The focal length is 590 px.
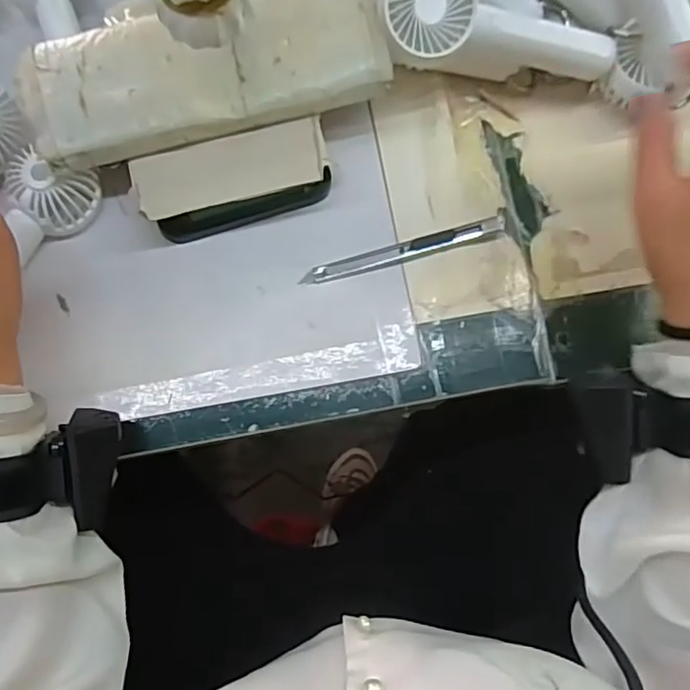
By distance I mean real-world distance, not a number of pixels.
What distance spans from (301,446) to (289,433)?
34 mm

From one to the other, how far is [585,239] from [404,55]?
0.544 feet

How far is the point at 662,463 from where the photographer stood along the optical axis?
0.36 meters

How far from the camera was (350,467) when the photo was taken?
0.90 meters

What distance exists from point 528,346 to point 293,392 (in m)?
0.15

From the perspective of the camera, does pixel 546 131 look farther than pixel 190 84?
Yes

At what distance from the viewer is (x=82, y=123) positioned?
0.35 m

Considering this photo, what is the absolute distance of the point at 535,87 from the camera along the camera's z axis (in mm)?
444

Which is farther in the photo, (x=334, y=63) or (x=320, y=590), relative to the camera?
(x=320, y=590)

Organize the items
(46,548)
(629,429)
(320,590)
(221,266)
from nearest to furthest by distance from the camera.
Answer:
1. (46,548)
2. (629,429)
3. (221,266)
4. (320,590)

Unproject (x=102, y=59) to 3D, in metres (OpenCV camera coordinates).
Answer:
(-0.147, -0.167, 0.363)

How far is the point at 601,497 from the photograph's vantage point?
1.265 feet

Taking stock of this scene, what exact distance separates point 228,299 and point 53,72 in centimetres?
16.6

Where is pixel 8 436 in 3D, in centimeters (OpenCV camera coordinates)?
(-18.1, 5.0, 29.8)

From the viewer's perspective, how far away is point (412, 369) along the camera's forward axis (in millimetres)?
393

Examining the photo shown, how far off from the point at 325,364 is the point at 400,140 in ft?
0.53

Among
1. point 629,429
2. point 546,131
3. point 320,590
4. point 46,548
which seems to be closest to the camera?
point 46,548

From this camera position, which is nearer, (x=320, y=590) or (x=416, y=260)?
(x=416, y=260)

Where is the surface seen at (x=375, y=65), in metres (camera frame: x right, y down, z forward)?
(0.014, -0.162, 0.380)

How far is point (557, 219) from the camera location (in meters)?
0.42

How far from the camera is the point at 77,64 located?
361mm

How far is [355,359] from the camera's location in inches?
15.42

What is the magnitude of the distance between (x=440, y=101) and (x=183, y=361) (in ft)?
0.81
